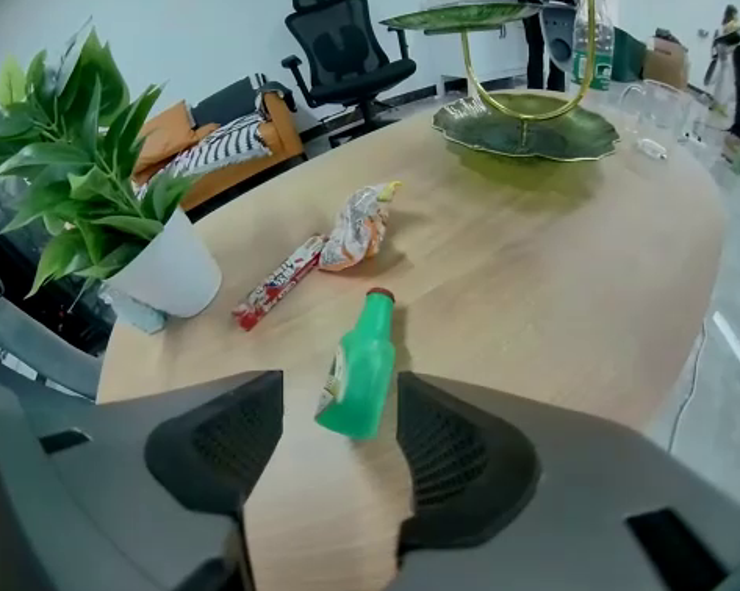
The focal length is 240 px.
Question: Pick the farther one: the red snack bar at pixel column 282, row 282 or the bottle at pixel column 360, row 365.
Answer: red snack bar

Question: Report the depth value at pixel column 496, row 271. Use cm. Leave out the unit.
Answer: 18.1

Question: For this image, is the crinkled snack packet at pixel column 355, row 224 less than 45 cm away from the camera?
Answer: yes

